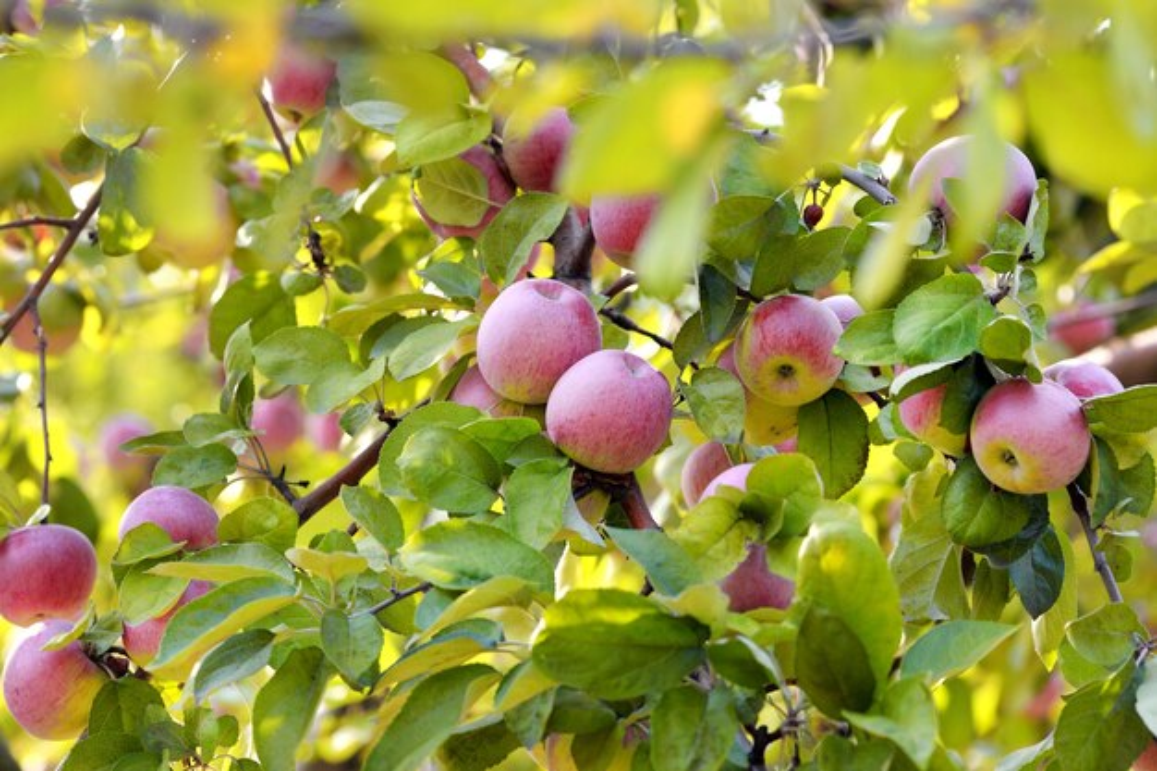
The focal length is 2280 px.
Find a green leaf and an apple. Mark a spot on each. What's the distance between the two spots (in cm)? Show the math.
Green leaf: at (616, 644), depth ≈ 110.2 cm
Apple: at (610, 411), depth ≈ 126.5 cm
Difference in the image plane ≈ 11.0 cm
Depth difference = 126.5 - 110.2 = 16.3 cm
Straight-line distance = sqrt(difference in the image plane^2 + depth difference^2) = sqrt(11.0^2 + 16.3^2) = 19.7 cm
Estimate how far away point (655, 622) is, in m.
1.10
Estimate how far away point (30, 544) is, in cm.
154.0
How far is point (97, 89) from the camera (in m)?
0.80
